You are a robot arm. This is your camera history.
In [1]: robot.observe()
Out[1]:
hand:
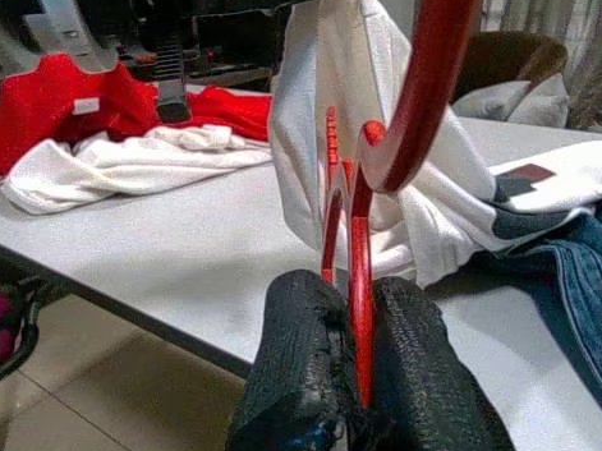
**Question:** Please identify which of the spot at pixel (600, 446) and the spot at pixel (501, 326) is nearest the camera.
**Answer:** The spot at pixel (600, 446).

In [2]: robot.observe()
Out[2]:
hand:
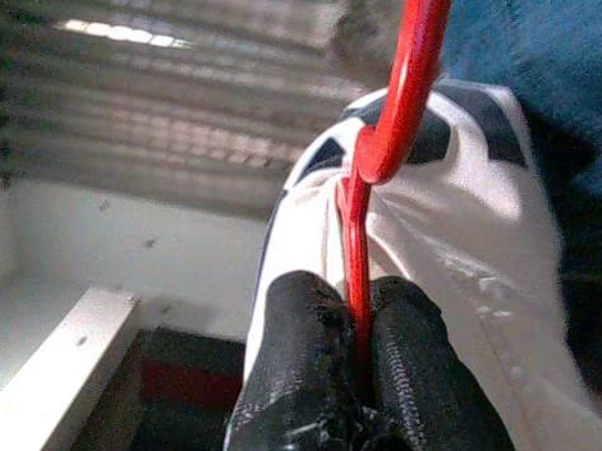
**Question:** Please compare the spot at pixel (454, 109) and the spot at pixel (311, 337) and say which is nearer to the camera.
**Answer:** The spot at pixel (311, 337).

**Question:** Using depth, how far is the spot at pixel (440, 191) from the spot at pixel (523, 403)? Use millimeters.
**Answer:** 70 millimetres.

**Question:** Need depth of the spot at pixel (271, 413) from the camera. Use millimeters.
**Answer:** 60 millimetres.

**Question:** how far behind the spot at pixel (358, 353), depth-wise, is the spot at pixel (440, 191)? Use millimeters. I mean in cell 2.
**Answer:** 91 millimetres.

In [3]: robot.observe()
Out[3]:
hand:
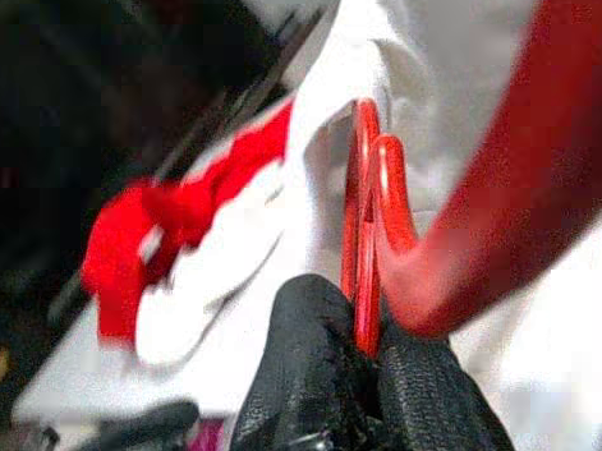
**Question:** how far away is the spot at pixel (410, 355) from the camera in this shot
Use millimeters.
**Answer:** 69 millimetres.

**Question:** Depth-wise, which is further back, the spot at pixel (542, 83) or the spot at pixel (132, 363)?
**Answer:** The spot at pixel (132, 363).

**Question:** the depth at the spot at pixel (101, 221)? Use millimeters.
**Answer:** 607 millimetres.

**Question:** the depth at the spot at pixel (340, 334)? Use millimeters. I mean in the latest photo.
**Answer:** 73 millimetres.

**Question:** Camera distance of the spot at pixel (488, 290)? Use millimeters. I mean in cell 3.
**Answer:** 67 millimetres.

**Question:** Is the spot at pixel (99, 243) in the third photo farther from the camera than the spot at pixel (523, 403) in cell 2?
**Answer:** Yes.

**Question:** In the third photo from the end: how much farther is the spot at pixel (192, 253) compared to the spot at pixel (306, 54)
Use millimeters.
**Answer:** 203 millimetres.

